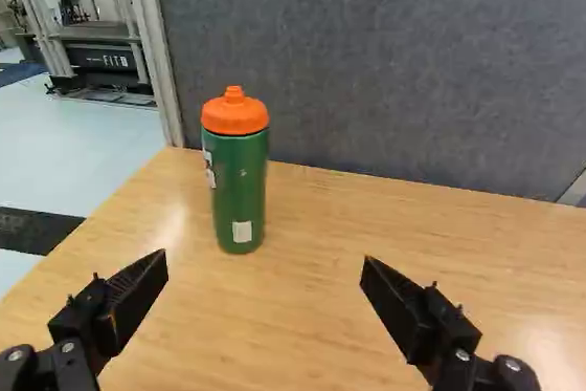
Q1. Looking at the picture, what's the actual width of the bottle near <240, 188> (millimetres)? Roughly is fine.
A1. 66

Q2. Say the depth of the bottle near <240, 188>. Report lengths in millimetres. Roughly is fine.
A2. 282

